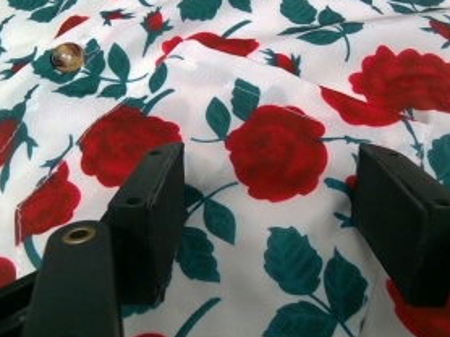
1. Give me the width of the button, please. Give it in inches.
0.5 in.
2. Compute the depth of the button in camera coordinates. Give it in inches.
5.3 in.
